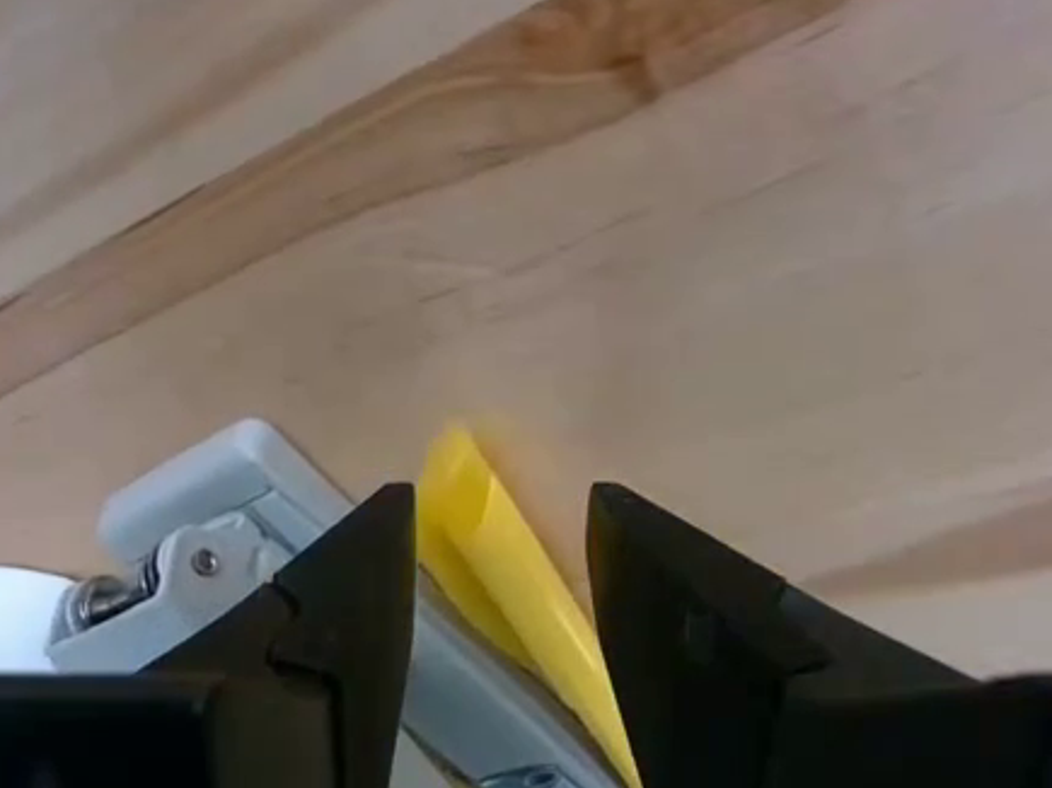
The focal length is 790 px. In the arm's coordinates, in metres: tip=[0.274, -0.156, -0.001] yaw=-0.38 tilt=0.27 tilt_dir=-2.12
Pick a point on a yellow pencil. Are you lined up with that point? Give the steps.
Yellow pencil: at (487, 547)
Where the gripper would land: (512, 468)
Offset right in the picture ≈ -0.003 m
Offset up in the picture ≈ -0.011 m
Picture right, in the arm's axes = (cos(yaw), sin(yaw)) = (cos(-0.38), sin(-0.38)) = (0.929, -0.371)
Picture up, in the arm's axes = (-sin(yaw), cos(yaw)) = (0.371, 0.929)
Move = offset right × picture right + offset up × picture up = -0.003 × (0.929, -0.371) + (-0.011) × (0.371, 0.929) = (-0.007, -0.009) m
Target = tip + move = (0.274, -0.156) + (-0.007, -0.009) = (0.267, -0.165) m
Distance to move = √((-0.007)² + (-0.009)²) = 0.011 m
Lined up (within 0.02 m)? 0.011 < 0.02, so yes
